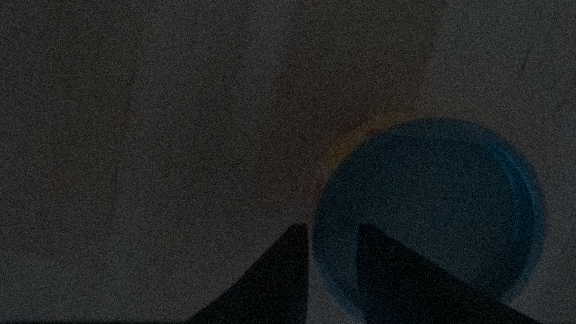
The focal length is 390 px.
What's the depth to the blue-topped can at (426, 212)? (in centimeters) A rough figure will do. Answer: 11
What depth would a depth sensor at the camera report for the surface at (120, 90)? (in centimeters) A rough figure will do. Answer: 13
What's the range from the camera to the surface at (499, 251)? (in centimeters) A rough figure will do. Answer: 11
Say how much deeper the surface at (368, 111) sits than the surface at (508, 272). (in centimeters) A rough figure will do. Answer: 2
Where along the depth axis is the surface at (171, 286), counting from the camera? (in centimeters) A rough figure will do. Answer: 14
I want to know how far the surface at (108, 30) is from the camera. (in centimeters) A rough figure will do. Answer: 12
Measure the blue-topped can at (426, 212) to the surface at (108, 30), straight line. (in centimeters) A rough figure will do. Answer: 11
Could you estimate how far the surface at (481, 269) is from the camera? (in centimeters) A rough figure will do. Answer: 11
